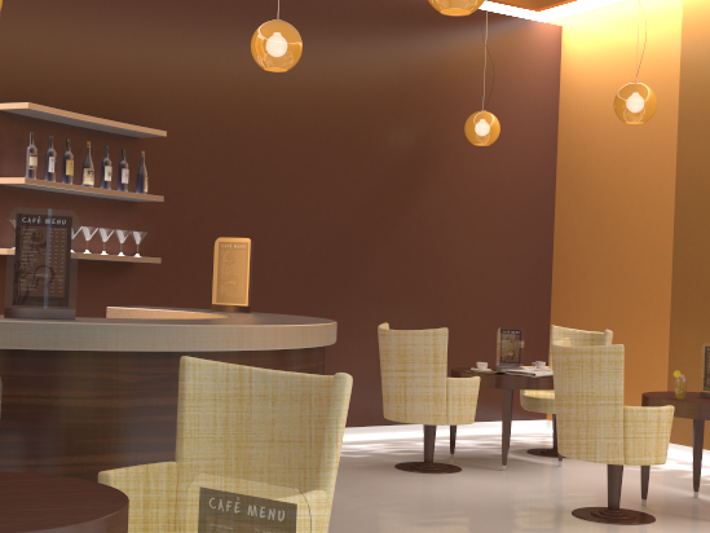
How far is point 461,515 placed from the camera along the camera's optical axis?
6.48 meters

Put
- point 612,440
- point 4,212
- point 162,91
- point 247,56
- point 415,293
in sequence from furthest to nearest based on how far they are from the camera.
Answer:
point 415,293
point 247,56
point 162,91
point 4,212
point 612,440

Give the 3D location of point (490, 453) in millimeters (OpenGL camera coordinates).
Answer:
(1073, -1477, -9036)

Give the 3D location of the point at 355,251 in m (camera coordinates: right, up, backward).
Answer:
(0.00, 0.12, -9.52)

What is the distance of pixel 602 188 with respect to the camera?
10.2 metres

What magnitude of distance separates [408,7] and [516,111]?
4.81 ft

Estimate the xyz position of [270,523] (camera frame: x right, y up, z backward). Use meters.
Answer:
(-0.11, -0.33, -1.46)

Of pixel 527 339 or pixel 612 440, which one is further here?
pixel 527 339

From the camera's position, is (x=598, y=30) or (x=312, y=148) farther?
(x=598, y=30)

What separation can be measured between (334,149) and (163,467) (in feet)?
19.5

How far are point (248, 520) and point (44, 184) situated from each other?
580cm

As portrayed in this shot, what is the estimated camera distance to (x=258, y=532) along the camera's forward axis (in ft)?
4.83

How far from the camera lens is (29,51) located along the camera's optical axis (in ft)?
23.5

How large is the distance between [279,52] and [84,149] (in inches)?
70.9

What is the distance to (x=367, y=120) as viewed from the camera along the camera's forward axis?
9.59m

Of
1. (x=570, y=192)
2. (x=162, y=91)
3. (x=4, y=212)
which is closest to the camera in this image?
(x=4, y=212)

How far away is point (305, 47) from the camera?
30.1 ft

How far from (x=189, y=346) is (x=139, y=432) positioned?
1.22ft

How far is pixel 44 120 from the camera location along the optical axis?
23.9 ft

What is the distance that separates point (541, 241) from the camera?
10.7 m

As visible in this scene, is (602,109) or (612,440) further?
(602,109)

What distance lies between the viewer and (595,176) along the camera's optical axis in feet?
33.7

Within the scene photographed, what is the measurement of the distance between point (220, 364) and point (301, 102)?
5.59 meters
